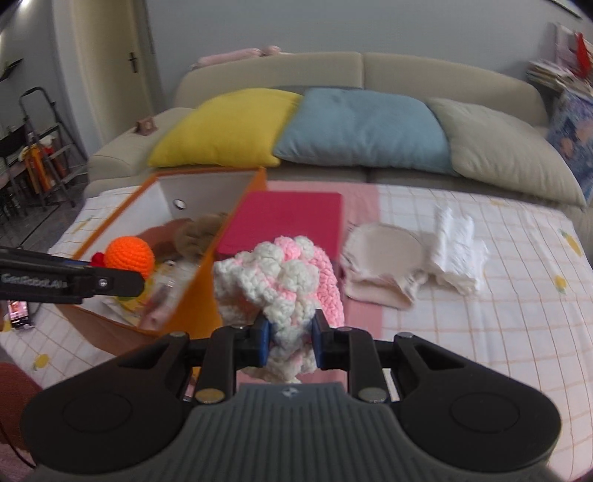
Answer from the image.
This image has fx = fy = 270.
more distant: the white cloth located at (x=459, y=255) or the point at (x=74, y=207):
point at (x=74, y=207)
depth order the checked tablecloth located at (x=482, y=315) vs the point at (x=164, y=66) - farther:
point at (x=164, y=66)
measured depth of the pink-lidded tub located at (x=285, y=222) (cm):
29.3
